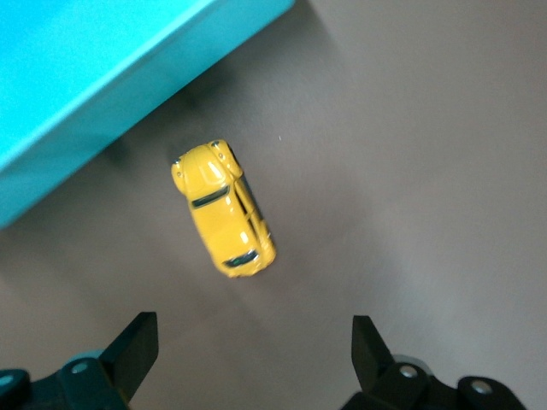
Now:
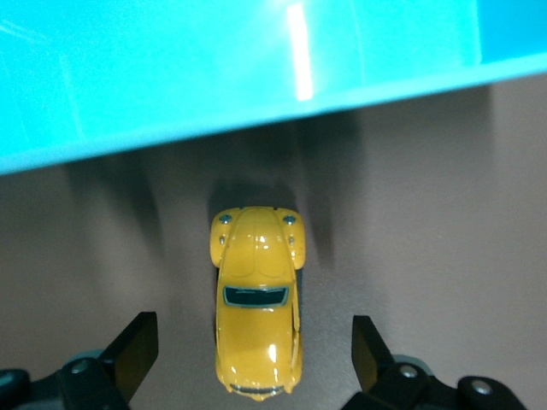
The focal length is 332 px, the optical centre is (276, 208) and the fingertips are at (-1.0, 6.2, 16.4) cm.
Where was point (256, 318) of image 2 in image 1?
[214, 208]
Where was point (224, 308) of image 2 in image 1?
[194, 213]
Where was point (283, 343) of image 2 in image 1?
[239, 218]
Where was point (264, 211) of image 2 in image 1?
[199, 146]
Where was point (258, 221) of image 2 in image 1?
[196, 153]
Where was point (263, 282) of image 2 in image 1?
[213, 188]
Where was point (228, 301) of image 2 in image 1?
[195, 206]
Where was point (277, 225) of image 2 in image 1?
[208, 150]
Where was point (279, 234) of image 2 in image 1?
[211, 155]
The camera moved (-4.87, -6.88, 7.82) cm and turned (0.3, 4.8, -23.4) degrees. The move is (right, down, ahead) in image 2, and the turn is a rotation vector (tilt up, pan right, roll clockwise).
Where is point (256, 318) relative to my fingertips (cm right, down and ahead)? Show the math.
In image 1: (214, 208)
Lens distortion: small
With the camera's turn undone = (214, 208) rotated by (-0.3, -4.8, 23.4) degrees = (190, 179)
Parallax in y = 179 - 318 = -139 px
Pixels from centre = 179 - 208 = -29 px
Depth = (focal length · move down - pixels from centre · move ahead) / parallax = (332 · (-6.88) - (-29) · 7.82) / (-139) = (-2284.16 - (-226.78)) / (-139) = -2057.38 / (-139) = 14.8 cm
Right of the camera = (x - centre x) · depth / focal length = (256 - 276) · 14.8 / 332 = -0.9 cm
Down from the camera = (y - centre y) · depth / focal length = (318 - 208) · 14.8 / 332 = 4.9 cm
Offset = (right, down, depth) - fingertips = (-0.9, 4.9, 14.8) - (-1.0, 6.2, 16.4) = (0.1, -1.3, -1.6) cm
Between the fingers? maybe
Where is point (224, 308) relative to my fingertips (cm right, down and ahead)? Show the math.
In image 1: (194, 213)
Lens distortion: small
With the camera's turn undone = (194, 213) rotated by (-0.3, -4.8, 23.4) degrees = (169, 175)
Parallax in y = 175 - 308 = -133 px
Pixels from centre = 175 - 208 = -33 px
Depth = (focal length · move down - pixels from centre · move ahead) / parallax = (332 · (-6.88) - (-33) · 7.82) / (-133) = (-2284.16 - (-258.06)) / (-133) = -2026.1 / (-133) = 15.2 cm
Right of the camera = (x - centre x) · depth / focal length = (224 - 276) · 15.2 / 332 = -2.4 cm
Down from the camera = (y - centre y) · depth / focal length = (308 - 208) · 15.2 / 332 = 4.6 cm
Offset = (right, down, depth) - fingertips = (-2.4, 4.6, 15.2) - (-1.0, 6.2, 16.4) = (-1.4, -1.6, -1.2) cm
Between the fingers? maybe
